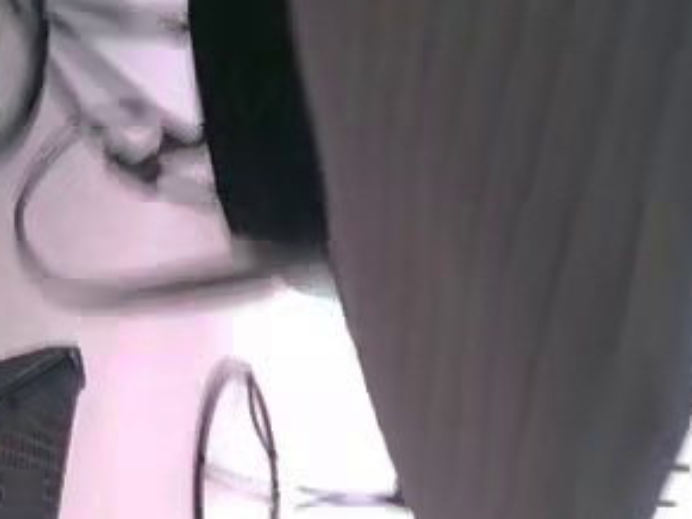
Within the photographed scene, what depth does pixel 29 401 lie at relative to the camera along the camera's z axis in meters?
0.083

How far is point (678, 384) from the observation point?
0.302 ft

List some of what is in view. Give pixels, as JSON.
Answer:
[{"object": "brim", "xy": [507, 101]}]

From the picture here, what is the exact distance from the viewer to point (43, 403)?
0.291 ft

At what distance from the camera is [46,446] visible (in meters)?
0.089

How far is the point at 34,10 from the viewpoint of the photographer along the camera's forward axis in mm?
344

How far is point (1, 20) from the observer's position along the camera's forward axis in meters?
0.320
